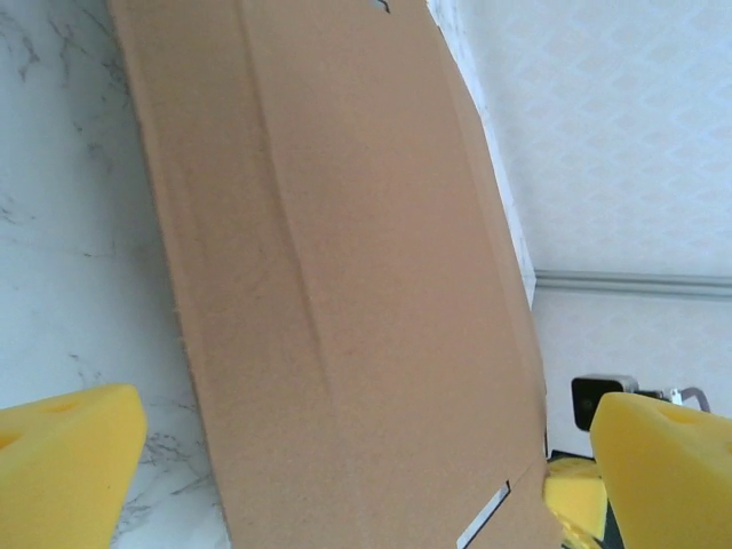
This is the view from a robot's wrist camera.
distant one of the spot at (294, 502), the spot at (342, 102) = the spot at (342, 102)
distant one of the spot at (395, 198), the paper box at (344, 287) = the spot at (395, 198)
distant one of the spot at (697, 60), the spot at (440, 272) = the spot at (697, 60)
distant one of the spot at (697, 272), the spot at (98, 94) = the spot at (697, 272)
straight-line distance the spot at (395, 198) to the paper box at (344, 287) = 5.9 centimeters
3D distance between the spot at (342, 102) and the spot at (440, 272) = 9.6 centimeters
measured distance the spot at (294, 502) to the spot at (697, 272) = 91.5 centimeters
